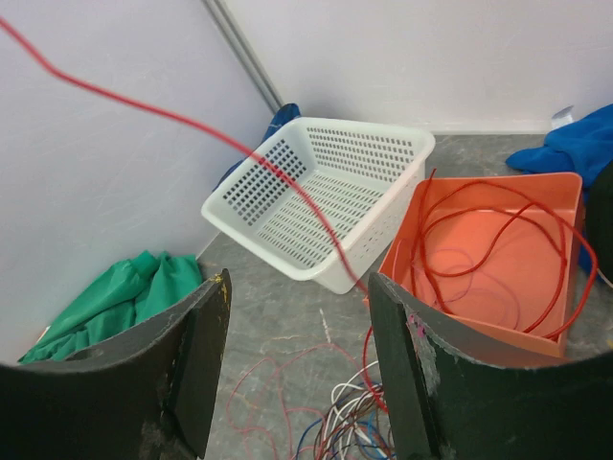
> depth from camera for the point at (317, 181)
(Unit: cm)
72.5
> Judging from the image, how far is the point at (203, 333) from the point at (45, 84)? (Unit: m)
0.695
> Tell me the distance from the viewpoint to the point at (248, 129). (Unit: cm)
87.9
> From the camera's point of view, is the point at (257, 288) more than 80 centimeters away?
No.
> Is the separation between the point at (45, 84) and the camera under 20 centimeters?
No.
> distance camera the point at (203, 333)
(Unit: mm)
108
